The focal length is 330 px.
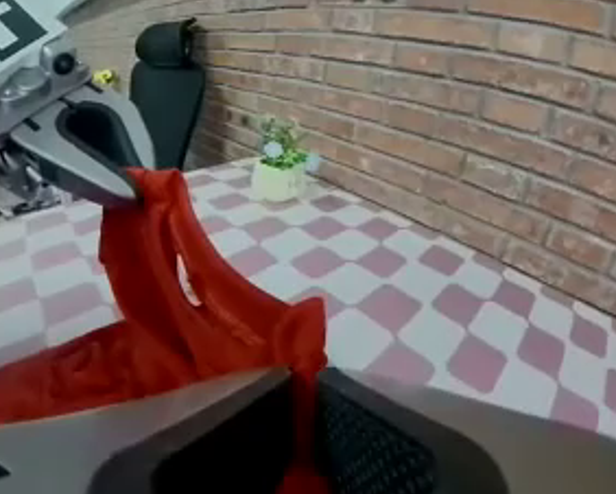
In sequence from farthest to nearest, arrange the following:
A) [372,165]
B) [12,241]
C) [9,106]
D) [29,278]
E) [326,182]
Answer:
[326,182] > [372,165] > [12,241] > [29,278] > [9,106]

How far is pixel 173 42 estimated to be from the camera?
902mm

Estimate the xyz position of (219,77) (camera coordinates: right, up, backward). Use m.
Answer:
(-0.298, 0.558, -0.987)

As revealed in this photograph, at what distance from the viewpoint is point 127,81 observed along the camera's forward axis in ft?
5.268

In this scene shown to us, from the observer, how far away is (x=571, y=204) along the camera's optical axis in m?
0.453

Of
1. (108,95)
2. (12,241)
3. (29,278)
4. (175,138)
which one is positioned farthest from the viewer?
(175,138)

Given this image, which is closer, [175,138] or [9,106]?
[9,106]

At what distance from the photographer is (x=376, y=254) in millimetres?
573

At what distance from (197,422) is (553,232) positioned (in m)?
0.611

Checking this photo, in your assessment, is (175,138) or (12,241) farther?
(175,138)

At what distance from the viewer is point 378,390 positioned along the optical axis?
0.316 feet

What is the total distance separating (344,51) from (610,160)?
555 millimetres

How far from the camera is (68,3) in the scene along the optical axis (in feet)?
5.948

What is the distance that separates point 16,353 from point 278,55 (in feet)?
2.735

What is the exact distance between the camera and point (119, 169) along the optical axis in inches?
8.14

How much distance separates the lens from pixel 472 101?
19.89 inches

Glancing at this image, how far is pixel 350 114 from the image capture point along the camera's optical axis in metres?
0.696

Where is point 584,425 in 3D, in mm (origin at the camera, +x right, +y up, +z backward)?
(320, -218, -300)

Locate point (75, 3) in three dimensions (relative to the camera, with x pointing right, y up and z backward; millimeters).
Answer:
(-1828, 1833, -1826)

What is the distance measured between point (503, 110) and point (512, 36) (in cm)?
12.4

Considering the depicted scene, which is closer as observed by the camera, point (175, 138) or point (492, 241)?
point (492, 241)

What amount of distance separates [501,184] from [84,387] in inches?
26.11

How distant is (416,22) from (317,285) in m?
0.508
